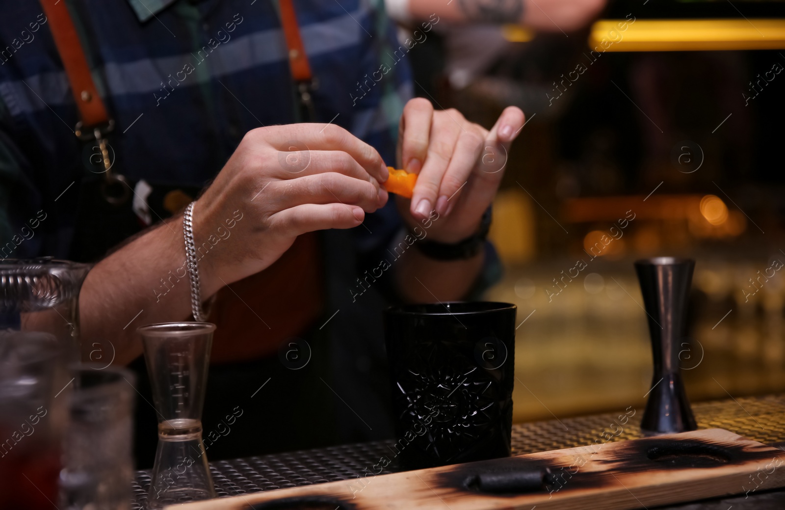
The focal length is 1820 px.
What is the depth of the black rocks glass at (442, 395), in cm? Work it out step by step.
Edge pixels: (447, 302), (447, 464)
True span: about 9.8 cm
Span in the image = 464 - 302 = 162 px
Depth = focal length * true span / span in the image = 1820 * 9.8 / 162 = 110.1 cm
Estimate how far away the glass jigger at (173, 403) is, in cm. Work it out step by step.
Edge pixels: (176, 322), (185, 502)
True span: about 10.6 cm
Span in the image = sqrt((185 - 176)^2 + (502 - 322)^2) = 180 px
Depth = focal length * true span / span in the image = 1820 * 10.6 / 180 = 107.2 cm
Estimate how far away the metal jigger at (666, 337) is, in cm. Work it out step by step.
Edge pixels: (663, 257), (667, 432)
True span: about 11.5 cm
Span in the image = sqrt((667 - 663)^2 + (432 - 257)^2) = 175 px
Depth = focal length * true span / span in the image = 1820 * 11.5 / 175 = 119.6 cm
